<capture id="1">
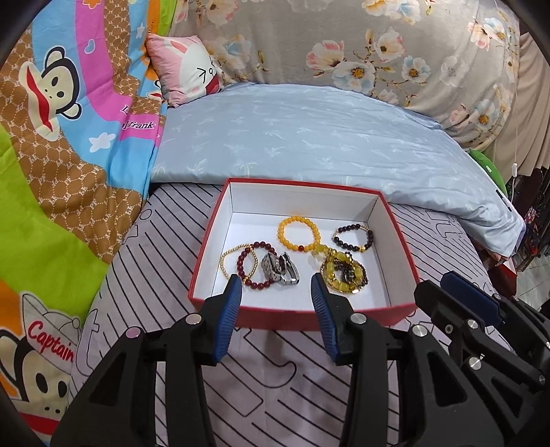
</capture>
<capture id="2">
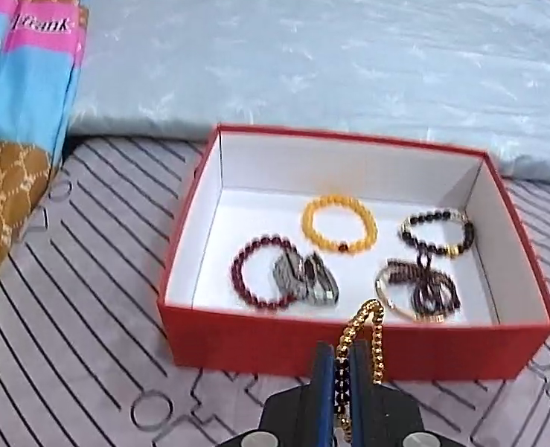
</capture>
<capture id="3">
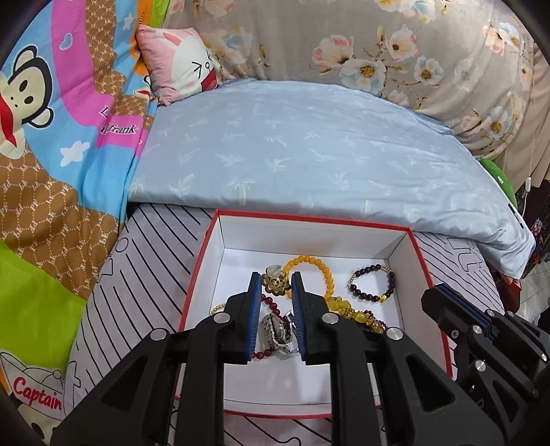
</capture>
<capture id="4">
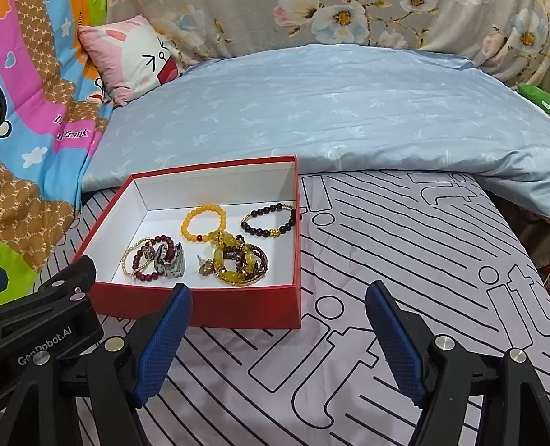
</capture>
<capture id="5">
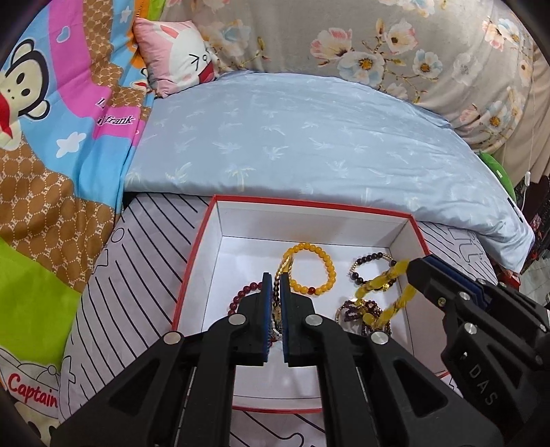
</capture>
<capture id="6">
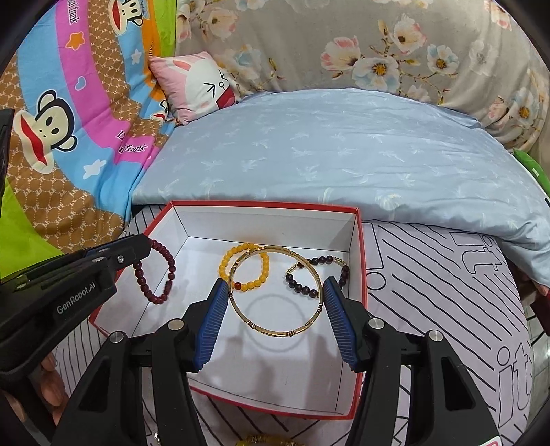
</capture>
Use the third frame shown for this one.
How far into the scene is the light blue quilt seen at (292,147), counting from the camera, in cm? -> 38cm
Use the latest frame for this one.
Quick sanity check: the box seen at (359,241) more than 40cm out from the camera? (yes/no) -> no
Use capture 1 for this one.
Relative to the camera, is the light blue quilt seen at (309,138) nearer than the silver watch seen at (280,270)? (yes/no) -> no
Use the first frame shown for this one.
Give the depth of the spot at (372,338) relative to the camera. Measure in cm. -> 6cm
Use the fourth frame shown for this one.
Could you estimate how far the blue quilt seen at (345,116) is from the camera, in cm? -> 47cm
